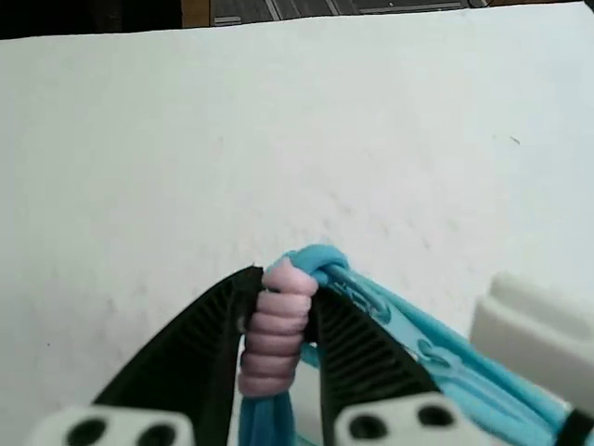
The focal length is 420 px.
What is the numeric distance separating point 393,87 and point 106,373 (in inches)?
14.77

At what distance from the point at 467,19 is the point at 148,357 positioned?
22.19 inches

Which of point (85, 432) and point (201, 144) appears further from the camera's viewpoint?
point (201, 144)

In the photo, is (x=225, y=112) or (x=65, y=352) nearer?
(x=65, y=352)

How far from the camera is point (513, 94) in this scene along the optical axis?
1.614 feet

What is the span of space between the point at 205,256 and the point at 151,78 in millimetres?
173

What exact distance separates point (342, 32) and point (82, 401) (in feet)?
1.357

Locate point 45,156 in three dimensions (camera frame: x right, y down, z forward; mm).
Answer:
(-190, -48, 332)

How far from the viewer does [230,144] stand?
1.230ft

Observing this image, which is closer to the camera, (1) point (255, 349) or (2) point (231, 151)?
(1) point (255, 349)

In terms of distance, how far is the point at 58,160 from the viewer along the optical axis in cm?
33.4

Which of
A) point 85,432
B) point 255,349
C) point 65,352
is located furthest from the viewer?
point 65,352

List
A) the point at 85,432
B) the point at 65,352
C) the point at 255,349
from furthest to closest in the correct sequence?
1. the point at 65,352
2. the point at 255,349
3. the point at 85,432

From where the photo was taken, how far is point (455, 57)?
49.0cm

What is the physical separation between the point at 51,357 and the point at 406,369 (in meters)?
0.274

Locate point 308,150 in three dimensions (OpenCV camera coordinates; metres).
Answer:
(0.020, -0.063, 0.393)

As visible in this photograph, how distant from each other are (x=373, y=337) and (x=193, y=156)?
0.957ft

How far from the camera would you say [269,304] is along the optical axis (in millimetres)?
120

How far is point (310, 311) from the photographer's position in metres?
0.121

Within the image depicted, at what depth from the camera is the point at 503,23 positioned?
0.533 m

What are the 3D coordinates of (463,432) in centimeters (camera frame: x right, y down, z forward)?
(2.9, 3.5, 6.9)

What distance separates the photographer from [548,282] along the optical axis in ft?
1.320

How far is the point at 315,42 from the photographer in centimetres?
44.3
